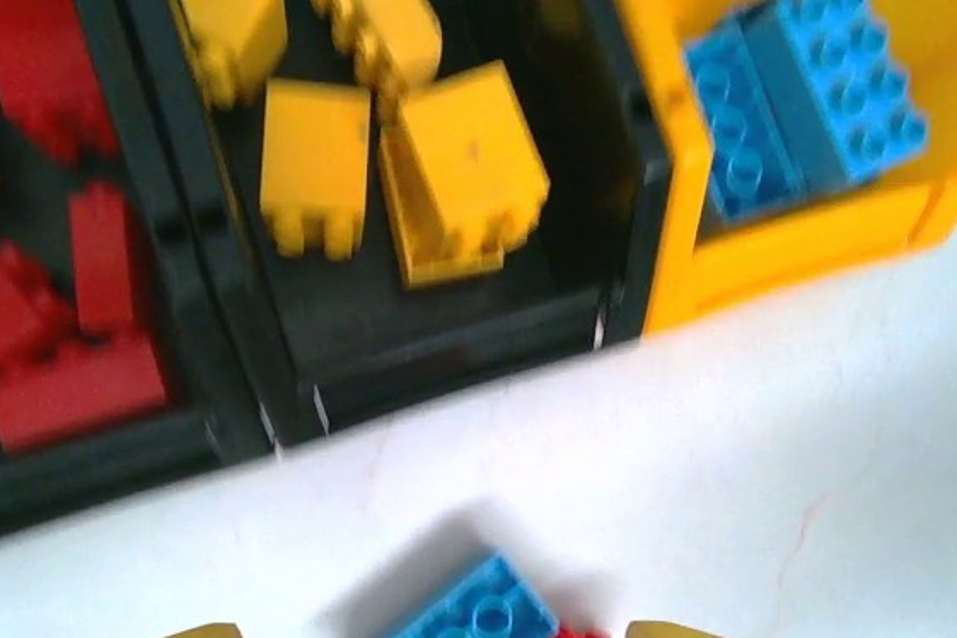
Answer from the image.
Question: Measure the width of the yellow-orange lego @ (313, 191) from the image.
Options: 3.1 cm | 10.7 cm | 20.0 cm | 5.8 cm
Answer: 3.1 cm

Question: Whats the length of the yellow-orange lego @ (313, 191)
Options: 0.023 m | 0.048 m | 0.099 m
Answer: 0.048 m

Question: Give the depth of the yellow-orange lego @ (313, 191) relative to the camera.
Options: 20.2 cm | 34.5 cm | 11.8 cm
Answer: 20.2 cm

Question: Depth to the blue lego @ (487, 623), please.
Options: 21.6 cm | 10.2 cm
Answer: 21.6 cm

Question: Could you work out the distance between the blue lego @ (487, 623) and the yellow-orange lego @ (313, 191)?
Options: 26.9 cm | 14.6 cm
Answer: 14.6 cm

